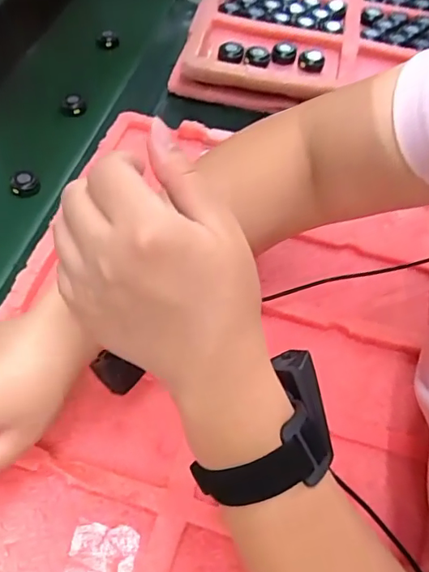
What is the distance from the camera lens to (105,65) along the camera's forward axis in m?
0.700

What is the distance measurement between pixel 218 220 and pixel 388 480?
0.255 metres

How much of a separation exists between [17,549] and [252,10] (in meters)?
0.685

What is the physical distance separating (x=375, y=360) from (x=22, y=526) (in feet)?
1.025

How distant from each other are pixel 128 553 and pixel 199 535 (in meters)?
0.051

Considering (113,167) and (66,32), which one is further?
(66,32)

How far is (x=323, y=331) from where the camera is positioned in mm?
448

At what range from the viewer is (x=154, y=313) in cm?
22.3

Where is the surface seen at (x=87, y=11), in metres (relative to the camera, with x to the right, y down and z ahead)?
(-0.189, -0.395, 0.792)

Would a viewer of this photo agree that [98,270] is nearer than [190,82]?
Yes

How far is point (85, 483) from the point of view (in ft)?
1.081

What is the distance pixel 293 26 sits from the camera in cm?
69.5

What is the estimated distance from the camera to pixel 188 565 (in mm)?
314

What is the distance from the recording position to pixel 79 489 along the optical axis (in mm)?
333

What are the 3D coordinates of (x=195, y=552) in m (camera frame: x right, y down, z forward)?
(-0.012, 0.183, 0.320)

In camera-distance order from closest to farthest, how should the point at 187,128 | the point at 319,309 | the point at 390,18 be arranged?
the point at 319,309
the point at 187,128
the point at 390,18

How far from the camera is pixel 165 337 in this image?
0.742 feet

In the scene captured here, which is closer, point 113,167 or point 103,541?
point 113,167

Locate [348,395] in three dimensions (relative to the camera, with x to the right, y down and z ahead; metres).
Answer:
(0.110, 0.092, 0.415)

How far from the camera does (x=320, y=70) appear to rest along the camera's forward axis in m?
0.656

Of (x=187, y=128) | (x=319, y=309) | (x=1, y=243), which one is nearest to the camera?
(x=319, y=309)

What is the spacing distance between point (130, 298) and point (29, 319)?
10.6 centimetres

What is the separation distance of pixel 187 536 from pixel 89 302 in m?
0.195
